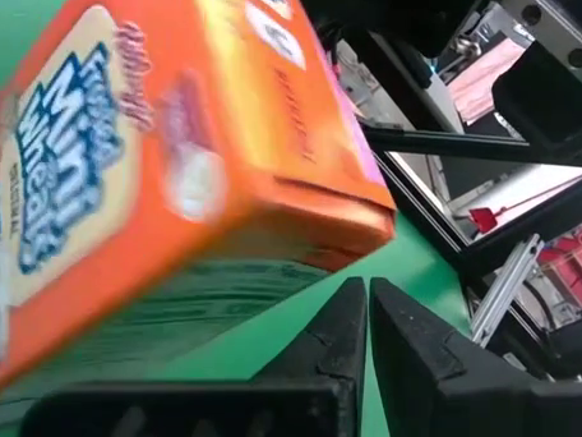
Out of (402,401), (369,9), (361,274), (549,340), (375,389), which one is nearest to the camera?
(402,401)

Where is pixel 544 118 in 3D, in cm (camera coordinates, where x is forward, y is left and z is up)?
(14.5, -9.4, 3.7)

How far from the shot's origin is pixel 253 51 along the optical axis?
6.3 cm

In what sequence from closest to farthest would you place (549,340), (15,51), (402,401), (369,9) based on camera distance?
(402,401)
(369,9)
(15,51)
(549,340)

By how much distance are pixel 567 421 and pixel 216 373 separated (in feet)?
0.522

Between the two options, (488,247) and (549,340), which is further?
(549,340)

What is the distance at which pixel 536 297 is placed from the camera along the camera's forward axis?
2.143ft

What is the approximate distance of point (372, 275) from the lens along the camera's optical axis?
330 mm

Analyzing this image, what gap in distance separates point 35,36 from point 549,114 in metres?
0.233

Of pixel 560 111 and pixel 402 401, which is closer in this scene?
pixel 402 401

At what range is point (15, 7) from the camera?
0.212m

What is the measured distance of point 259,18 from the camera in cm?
7.0

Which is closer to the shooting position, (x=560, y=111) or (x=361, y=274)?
(x=560, y=111)

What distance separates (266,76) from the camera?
6.2 cm

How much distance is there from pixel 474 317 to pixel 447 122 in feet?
1.592

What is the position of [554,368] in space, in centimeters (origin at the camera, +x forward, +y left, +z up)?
(57.2, -39.0, -22.3)

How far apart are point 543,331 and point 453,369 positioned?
0.664 m

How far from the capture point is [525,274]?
0.457m

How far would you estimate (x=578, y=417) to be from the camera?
3.3cm

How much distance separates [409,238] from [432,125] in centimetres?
45.2

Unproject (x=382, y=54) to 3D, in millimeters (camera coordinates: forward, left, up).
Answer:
(770, -174, 311)

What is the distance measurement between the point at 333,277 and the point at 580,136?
180 millimetres

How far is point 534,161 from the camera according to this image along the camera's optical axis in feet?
1.394
